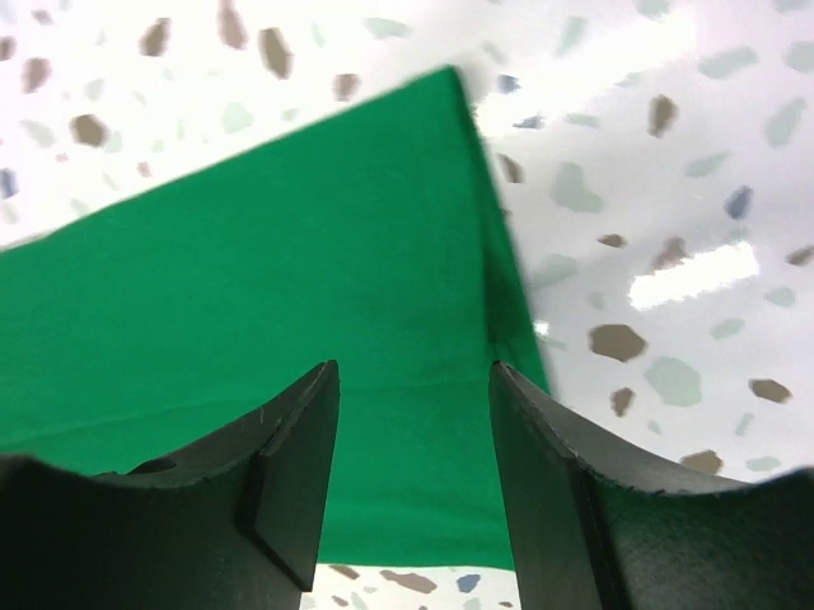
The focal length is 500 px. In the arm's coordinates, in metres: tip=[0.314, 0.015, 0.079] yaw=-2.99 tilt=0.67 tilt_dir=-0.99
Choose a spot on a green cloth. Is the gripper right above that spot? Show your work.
Green cloth: at (349, 242)
Going straight down, the gripper lands at: (465, 313)
Gap right in the picture ≈ -0.052 m
Gap up in the picture ≈ 0.029 m
Picture right, in the arm's axes = (cos(yaw), sin(yaw)) = (cos(-2.99), sin(-2.99)) = (-0.989, -0.151)
Picture up, in the arm's axes = (-sin(yaw), cos(yaw)) = (0.151, -0.989)
Move = gap right * picture right + gap up * picture up = -0.052 * (-0.989, -0.151) + 0.029 * (0.151, -0.989) = (0.056, -0.021) m
New position = tip + move = (0.314, 0.015) + (0.056, -0.021) = (0.370, -0.006) m
Distance to move = sqrt(0.056^2 + (-0.021)^2) = 0.060 m
Lined up (within 0.02 m)? 0.060 >= 0.02, so no
